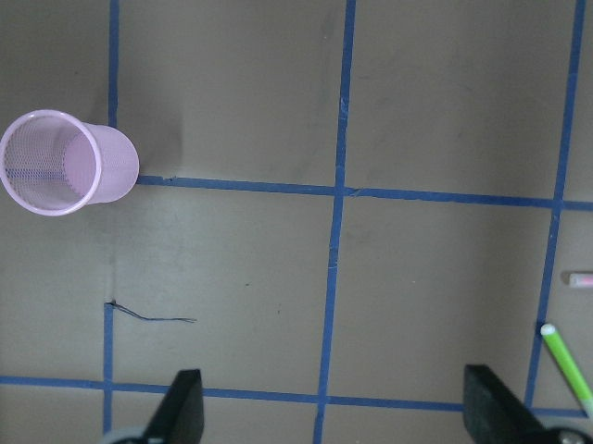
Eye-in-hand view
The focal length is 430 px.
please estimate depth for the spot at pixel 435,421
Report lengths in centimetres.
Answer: 50.0 centimetres
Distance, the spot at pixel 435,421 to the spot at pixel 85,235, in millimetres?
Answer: 450 millimetres
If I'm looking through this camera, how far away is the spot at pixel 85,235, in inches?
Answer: 18.6 inches
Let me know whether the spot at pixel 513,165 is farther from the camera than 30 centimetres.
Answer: yep
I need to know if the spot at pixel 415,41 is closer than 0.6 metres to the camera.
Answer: yep
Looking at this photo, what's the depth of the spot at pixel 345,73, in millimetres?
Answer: 452 millimetres
